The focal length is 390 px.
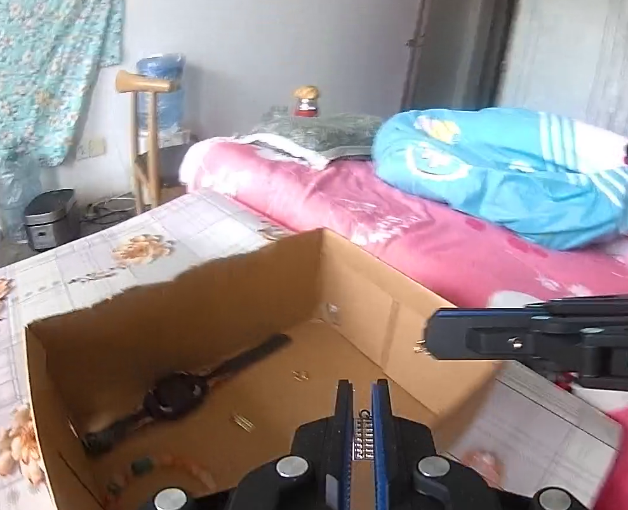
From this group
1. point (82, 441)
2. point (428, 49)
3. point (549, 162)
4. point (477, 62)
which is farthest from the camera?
point (477, 62)

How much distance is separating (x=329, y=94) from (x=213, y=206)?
2.17 meters

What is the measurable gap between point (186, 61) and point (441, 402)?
7.099 ft

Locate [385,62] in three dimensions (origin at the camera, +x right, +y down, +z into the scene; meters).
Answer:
(0.506, -1.510, 2.742)

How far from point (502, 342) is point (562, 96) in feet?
9.16

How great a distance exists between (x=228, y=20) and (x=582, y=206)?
6.824 ft

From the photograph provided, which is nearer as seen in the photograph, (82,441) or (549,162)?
(82,441)

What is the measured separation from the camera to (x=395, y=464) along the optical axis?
0.07 meters

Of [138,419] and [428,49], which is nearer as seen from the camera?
[138,419]

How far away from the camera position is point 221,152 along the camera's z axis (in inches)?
34.54

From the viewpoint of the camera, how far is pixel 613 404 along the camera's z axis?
0.30 metres

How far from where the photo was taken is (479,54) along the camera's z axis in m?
3.15

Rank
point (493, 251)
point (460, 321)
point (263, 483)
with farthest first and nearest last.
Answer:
point (493, 251) → point (460, 321) → point (263, 483)

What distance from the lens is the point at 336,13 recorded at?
229.2cm

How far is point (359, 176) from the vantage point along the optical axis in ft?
2.76

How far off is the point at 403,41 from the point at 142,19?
6.565 feet

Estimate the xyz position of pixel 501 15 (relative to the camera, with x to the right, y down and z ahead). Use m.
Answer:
(1.701, -2.395, 2.943)

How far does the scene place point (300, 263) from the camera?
39.4 cm

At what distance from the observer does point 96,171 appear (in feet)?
6.04

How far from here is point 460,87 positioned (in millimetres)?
3291

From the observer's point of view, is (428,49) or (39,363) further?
(428,49)

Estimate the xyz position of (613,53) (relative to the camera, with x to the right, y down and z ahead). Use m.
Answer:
(1.862, -1.406, 1.733)

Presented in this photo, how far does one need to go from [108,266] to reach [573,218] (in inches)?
31.41
